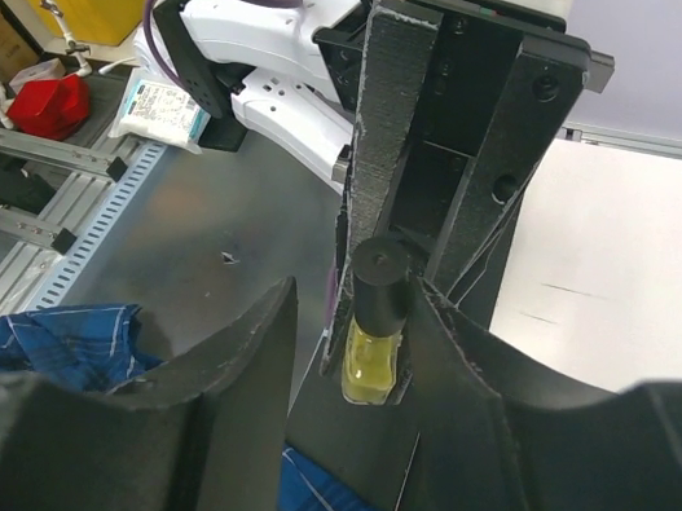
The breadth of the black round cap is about 14 mm.
